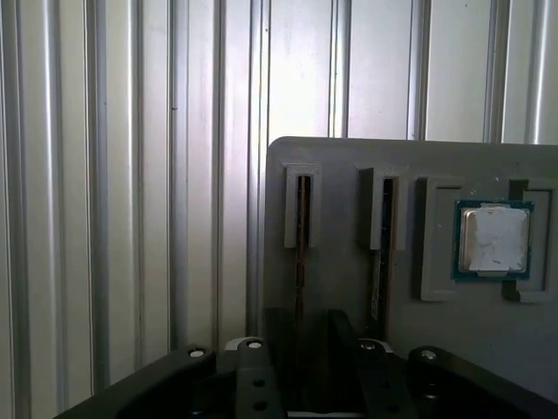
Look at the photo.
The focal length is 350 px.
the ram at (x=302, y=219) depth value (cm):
15
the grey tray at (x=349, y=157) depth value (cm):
16
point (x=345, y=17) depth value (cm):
17
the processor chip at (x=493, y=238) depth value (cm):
15
